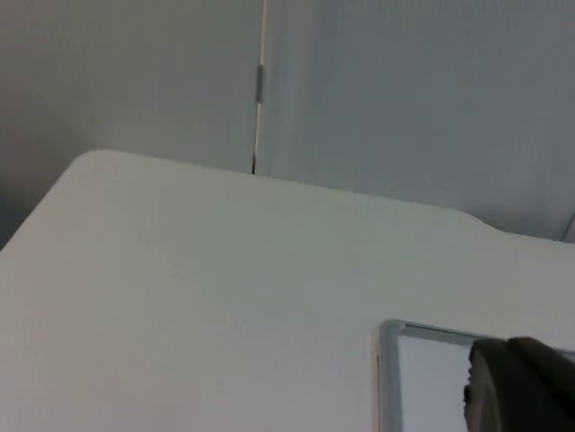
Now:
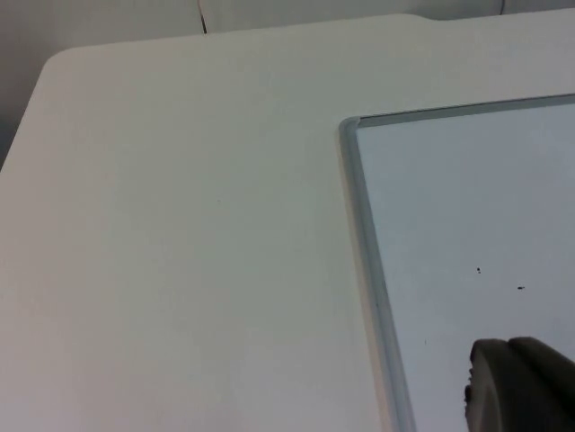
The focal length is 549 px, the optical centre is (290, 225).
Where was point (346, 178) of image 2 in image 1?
[377, 399]
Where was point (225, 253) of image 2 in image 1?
out of view
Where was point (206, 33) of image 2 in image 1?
[253, 174]
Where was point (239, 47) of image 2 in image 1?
[284, 198]
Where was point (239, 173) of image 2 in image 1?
[252, 353]
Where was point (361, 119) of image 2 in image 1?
[406, 326]
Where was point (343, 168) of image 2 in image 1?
[375, 384]
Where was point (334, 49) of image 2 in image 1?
[385, 229]
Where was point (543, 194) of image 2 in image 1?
out of view
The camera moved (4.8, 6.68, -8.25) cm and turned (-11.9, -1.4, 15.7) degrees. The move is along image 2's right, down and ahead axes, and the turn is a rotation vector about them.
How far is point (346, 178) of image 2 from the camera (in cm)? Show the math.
Same point in image 1: (377, 399)
Lens distortion: small
With the camera's turn undone = (377, 399) rotated by (11.9, 1.4, -15.7) degrees = (414, 251)
Parallax in y = 251 - 178 = 73 px
Pixels from centre = 251 - 225 = 26 px
Depth = (focal length * move down - pixels from centre * move ahead) / parallax = (549 * 6.68 - 26 * (-8.25)) / 73 = (3667.32 - (-214.5)) / 73 = 3881.82 / 73 = 53.2 cm
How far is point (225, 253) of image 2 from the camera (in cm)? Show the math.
Same point in image 1: out of view, so can't triangulate
Depth by eye: about 49.1 cm
